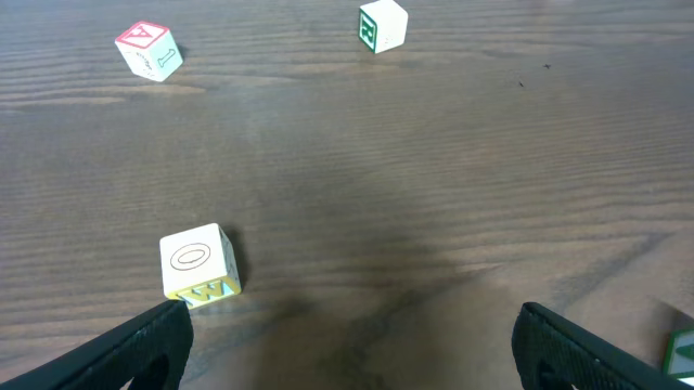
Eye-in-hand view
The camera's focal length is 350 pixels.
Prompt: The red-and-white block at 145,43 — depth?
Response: approx. 261 millimeters

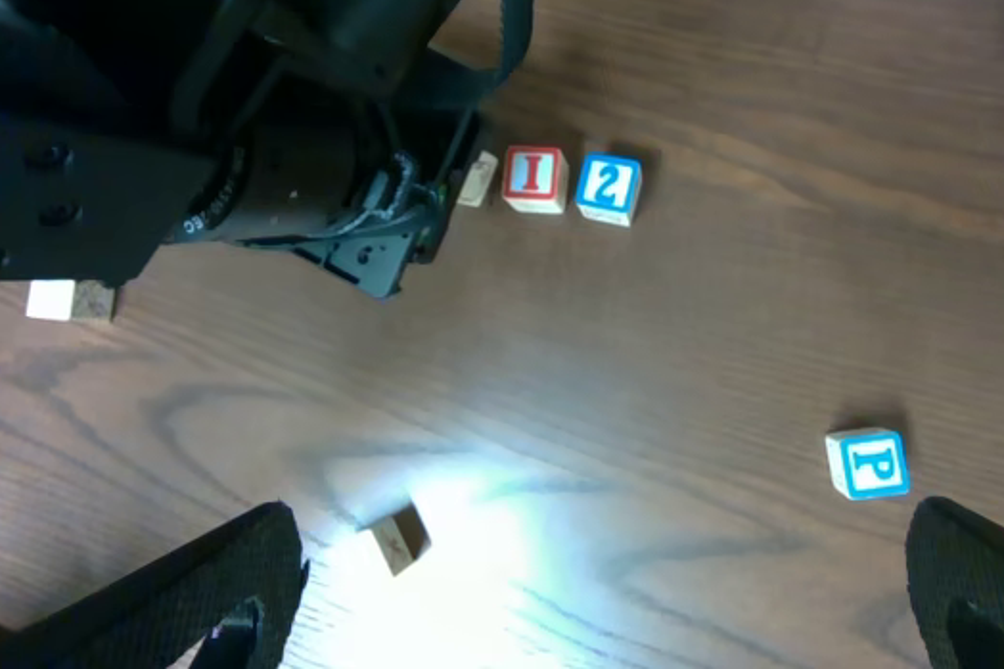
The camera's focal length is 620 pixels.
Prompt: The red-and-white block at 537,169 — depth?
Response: approx. 340 millimeters

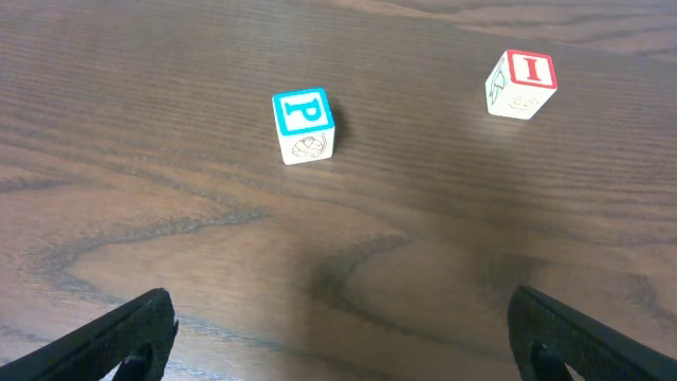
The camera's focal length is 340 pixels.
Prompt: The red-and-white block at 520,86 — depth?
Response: approx. 207 millimeters

